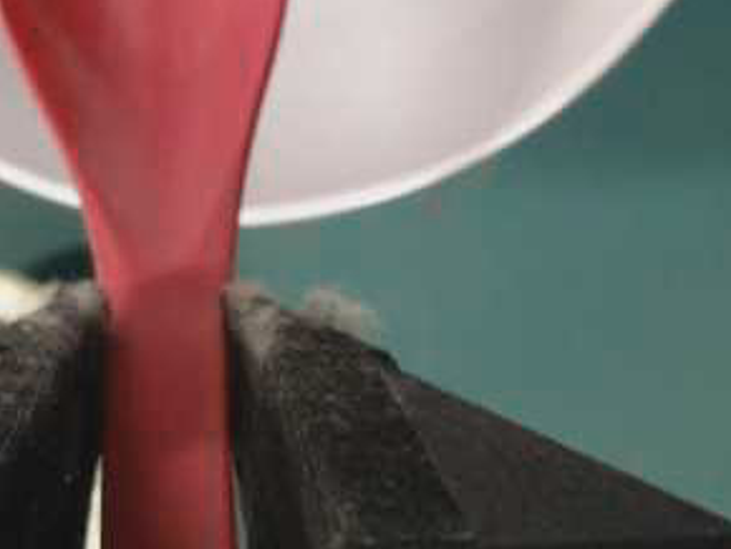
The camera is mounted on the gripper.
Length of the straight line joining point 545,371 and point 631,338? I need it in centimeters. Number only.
1.6
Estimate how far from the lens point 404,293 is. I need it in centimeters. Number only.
29.1
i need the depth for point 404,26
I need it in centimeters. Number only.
25.8
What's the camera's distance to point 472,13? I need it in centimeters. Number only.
25.3
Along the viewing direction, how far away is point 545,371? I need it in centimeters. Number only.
29.3
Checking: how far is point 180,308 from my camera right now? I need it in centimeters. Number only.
16.3
